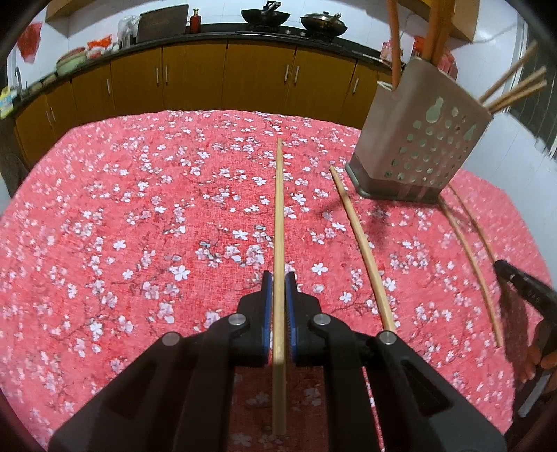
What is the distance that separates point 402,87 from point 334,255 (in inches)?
5.66

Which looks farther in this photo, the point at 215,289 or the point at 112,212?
the point at 112,212

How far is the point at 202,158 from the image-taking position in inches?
7.83

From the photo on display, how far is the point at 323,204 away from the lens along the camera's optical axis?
7.13 inches

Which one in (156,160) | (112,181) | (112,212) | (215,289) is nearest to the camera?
(215,289)

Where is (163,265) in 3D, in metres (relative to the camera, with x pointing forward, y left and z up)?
(0.123, 0.074, -0.025)

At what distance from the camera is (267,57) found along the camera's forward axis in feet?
2.961

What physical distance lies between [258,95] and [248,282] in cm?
126.9

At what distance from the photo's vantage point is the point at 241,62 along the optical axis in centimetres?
91.2

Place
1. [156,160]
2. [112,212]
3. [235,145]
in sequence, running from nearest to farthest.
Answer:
[112,212] → [156,160] → [235,145]

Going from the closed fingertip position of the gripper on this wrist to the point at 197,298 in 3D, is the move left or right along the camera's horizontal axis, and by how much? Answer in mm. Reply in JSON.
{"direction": "left", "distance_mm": 47}

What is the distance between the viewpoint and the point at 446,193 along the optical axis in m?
0.247

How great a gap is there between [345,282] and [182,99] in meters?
1.357

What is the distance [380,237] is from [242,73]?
122.0cm

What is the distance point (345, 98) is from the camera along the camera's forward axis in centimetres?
113.3

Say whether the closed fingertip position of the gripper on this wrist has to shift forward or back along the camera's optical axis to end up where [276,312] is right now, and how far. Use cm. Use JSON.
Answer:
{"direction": "back", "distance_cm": 2.6}

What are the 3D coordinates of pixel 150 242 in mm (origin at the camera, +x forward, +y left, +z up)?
(132, 89, -11)

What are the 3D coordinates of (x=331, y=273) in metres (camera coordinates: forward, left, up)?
(0.140, -0.037, -0.031)

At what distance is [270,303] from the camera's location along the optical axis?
0.092m

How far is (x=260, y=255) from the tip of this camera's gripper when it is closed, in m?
0.022

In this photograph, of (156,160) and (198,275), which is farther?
(156,160)

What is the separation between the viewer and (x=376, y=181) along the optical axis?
0.611 ft

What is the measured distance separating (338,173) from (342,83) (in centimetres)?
121.8

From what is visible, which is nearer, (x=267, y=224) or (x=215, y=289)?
(x=215, y=289)

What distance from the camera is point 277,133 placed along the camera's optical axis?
0.253 metres

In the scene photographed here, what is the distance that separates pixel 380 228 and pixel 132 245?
20.1 cm

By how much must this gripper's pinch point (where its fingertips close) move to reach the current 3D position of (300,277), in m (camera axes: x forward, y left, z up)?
(0.005, -0.015, 0.002)
